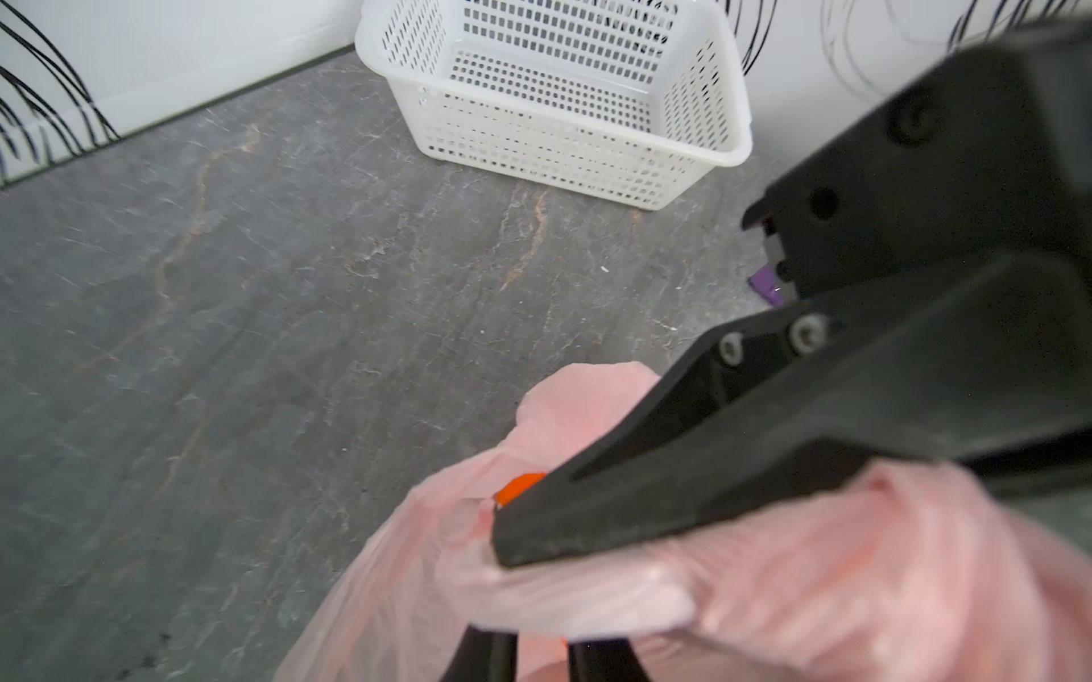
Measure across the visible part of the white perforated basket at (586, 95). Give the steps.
True size ≈ 32.8 cm
Edges: (398, 104), (748, 104)
Size in pixels = 748 - 398 = 350 px
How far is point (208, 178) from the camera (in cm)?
34.4
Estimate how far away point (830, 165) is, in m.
0.074
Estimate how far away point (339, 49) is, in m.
0.464
